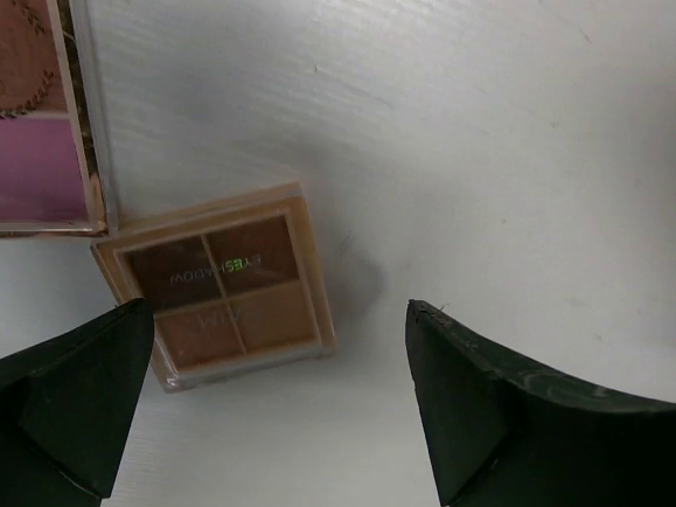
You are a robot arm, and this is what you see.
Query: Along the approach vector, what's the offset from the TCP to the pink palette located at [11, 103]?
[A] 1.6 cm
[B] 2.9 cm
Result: [B] 2.9 cm
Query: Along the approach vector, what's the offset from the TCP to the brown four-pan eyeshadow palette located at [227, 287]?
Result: 1.2 cm
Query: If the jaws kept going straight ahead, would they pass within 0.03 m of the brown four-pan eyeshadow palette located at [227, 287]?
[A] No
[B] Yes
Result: [B] Yes
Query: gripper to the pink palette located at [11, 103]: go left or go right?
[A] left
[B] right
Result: [A] left
